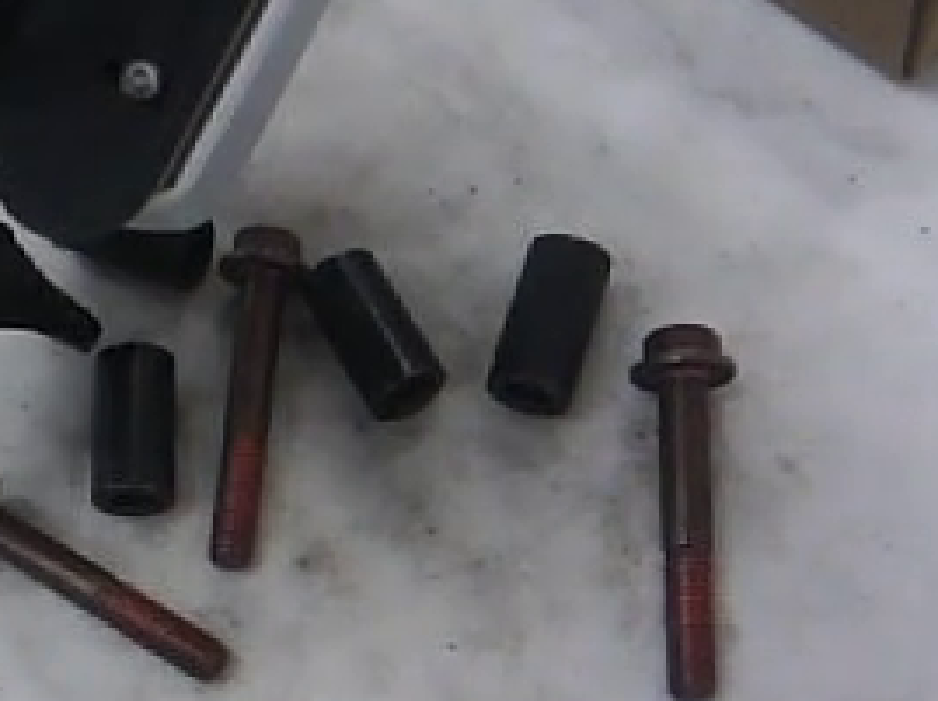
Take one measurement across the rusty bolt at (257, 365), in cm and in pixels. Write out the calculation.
Real size ≈ 7.3 cm
Edge pixels: (250, 567), (262, 229)
Size in the image = sqrt((262 - 250)^2 + (567 - 229)^2) = 338 px
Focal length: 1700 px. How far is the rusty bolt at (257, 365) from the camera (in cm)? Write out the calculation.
Depth = focal length * real size / size in the image = 1700 * 7.3 / 338 = 36.7 cm
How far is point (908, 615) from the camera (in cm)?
32.9
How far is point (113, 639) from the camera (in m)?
0.361
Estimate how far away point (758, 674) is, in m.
0.332
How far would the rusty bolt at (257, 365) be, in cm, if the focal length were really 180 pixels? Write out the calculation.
Depth = focal length * real size / size in the image = 180 * 7.3 / 338 = 3.9 cm
